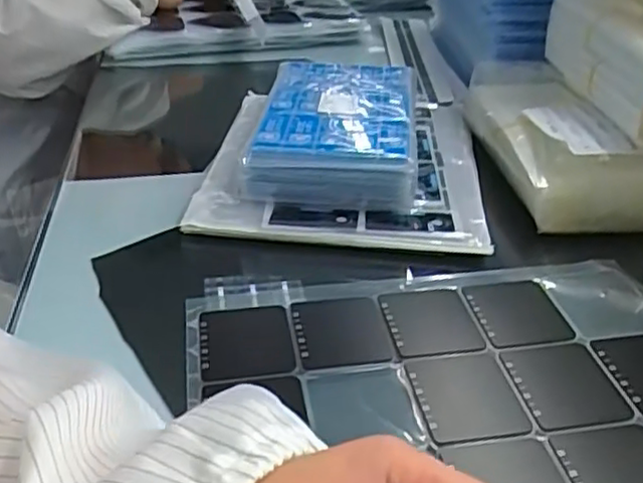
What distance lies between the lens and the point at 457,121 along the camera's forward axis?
2.001ft

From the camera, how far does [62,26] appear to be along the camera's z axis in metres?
0.705

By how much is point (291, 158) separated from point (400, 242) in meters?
0.093

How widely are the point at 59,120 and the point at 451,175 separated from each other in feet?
2.134

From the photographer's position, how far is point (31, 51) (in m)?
0.707

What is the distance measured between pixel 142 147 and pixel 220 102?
269 millimetres

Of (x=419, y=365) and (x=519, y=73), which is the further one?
(x=519, y=73)

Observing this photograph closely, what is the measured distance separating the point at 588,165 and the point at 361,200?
0.494ft

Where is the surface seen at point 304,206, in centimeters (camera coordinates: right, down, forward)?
(-1.1, -2.4, 46.5)

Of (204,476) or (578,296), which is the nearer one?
(204,476)

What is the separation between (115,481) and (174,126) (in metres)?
0.894

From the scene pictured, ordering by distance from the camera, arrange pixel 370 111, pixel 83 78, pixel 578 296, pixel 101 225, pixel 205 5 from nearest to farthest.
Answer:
pixel 578 296 < pixel 370 111 < pixel 101 225 < pixel 205 5 < pixel 83 78

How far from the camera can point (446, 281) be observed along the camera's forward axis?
0.421 m

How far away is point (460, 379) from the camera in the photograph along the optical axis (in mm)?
370

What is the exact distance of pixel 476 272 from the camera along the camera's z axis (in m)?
0.427

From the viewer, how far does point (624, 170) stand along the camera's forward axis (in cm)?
44.5

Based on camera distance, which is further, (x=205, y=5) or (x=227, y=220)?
(x=205, y=5)

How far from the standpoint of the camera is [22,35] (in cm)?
70.4

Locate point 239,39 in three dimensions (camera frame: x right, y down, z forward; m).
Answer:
(-0.095, -0.233, 0.784)

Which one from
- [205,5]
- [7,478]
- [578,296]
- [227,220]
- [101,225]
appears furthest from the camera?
[205,5]

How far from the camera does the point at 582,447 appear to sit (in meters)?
0.314

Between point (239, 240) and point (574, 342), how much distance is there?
0.217 metres

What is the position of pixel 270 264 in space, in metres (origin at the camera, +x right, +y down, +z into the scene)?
(-0.034, 0.015, 0.456)
